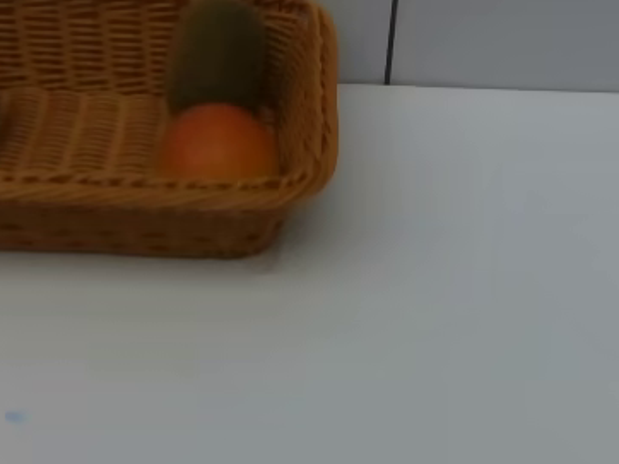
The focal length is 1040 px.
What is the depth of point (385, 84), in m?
0.708
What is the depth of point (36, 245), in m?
0.557
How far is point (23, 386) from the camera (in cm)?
49.8
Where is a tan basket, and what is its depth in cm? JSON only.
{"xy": [72, 57], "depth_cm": 65.5}
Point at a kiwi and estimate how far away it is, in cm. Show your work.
Location: (216, 60)
Edges: (171, 53), (264, 53)
Apparent size = 264 − 171 = 93 px
Physical size ≈ 5.4 cm
Depth = focal length × physical size / apparent size = 1040 × 5.4 / 93 = 60.4 cm
